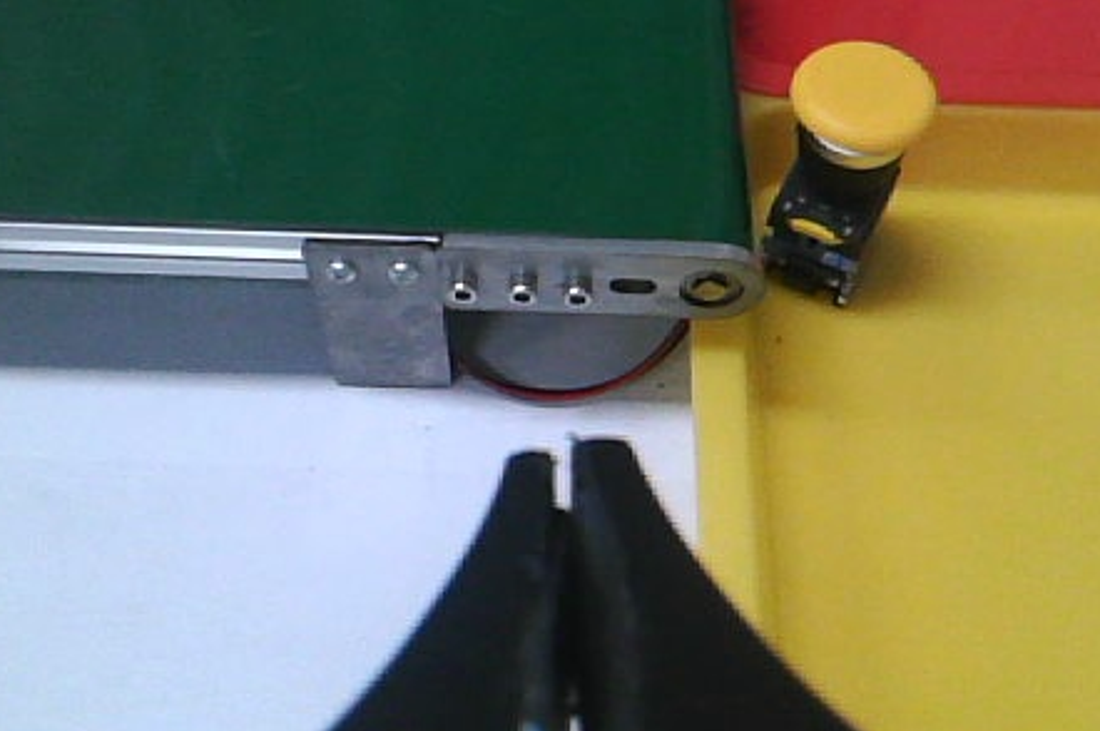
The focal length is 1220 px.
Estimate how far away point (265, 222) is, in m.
0.30
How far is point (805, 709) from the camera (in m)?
0.07
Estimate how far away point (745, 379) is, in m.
0.32
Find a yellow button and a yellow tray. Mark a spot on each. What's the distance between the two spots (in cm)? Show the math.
Yellow button: at (867, 98), depth: about 31.9 cm
Yellow tray: at (1031, 498), depth: about 33.4 cm
Offset in the image plane: about 11.8 cm
Depth offset = 33.4 - 31.9 = 1.5 cm
Total distance = sqrt(offset in the image plane^2 + depth offset^2) = sqrt(11.8^2 + 1.5^2) = 11.9 cm
